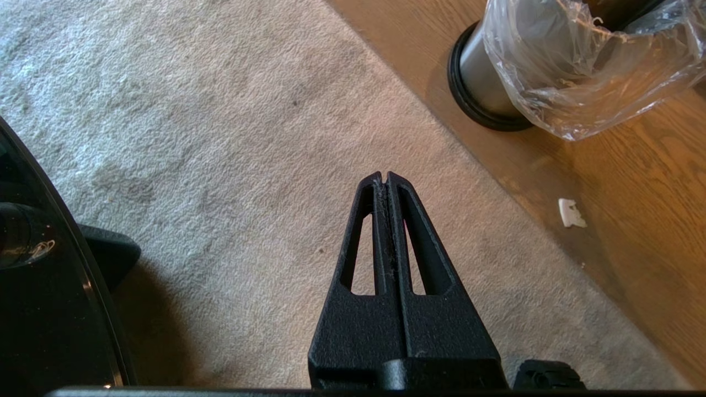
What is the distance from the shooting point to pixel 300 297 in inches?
25.72

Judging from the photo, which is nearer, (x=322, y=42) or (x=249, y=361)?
(x=249, y=361)

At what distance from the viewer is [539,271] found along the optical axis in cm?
67.0

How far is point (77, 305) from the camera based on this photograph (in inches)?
8.98

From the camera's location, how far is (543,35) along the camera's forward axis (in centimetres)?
42.4

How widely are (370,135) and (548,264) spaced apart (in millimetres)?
415

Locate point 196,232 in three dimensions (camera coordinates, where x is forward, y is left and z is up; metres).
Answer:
(0.661, 0.287, -0.051)

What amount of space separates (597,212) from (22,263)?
82.3cm

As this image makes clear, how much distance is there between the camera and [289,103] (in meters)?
0.693

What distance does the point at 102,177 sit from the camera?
66.9 centimetres

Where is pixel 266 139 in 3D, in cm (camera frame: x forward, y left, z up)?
(68.3, 16.3, 12.5)

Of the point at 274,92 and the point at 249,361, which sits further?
the point at 274,92

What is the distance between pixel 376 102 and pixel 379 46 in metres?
0.120

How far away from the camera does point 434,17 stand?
2.391 feet

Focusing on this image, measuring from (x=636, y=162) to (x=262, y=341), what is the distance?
2.604 ft

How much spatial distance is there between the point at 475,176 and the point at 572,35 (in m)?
0.320

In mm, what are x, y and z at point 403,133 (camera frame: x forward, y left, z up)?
(693, -98, 139)

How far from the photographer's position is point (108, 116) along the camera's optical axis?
68.2 cm

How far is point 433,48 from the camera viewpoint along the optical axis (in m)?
0.720

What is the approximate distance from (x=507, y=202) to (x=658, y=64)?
1.070 feet

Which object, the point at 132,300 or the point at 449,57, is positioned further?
the point at 449,57
